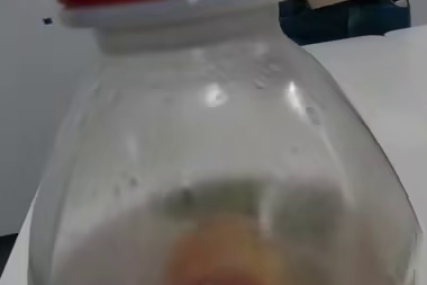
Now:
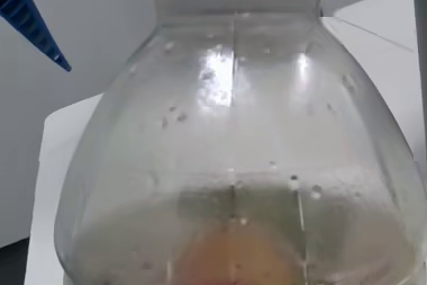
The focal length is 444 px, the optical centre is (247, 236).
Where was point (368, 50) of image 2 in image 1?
[420, 61]
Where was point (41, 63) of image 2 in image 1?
[86, 59]
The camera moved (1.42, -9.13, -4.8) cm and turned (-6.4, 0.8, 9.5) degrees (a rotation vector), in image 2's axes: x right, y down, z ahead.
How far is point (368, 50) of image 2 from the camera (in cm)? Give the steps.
Same point in image 1: (420, 61)
Lens distortion: small
Corrected for the turn = (420, 61) rotated by (6.4, -0.8, -9.5) degrees = (385, -26)
Shift in y = -26 - 50 = -76 px
Pixels from centre = -26 - 236 = -262 px
Depth = (focal length * move down - pixels from centre * move ahead) / shift = (444 * (-9.13) - (-262) * (-4.8)) / (-76) = (-4053.72 - 1257.6) / (-76) = -5311.32 / (-76) = 69.9 cm
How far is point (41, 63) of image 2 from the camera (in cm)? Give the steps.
Same point in image 1: (86, 59)
Lens distortion: small
Corrected for the turn = (86, 59) rotated by (6.4, -0.8, -9.5) degrees = (38, 30)
Shift in y = 30 - 63 = -33 px
Pixels from centre = 30 - 236 = -206 px
Depth = (focal length * move down - pixels from centre * move ahead) / shift = (444 * (-9.13) - (-206) * (-4.8)) / (-33) = (-4053.72 - 988.8) / (-33) = -5042.52 / (-33) = 152.8 cm
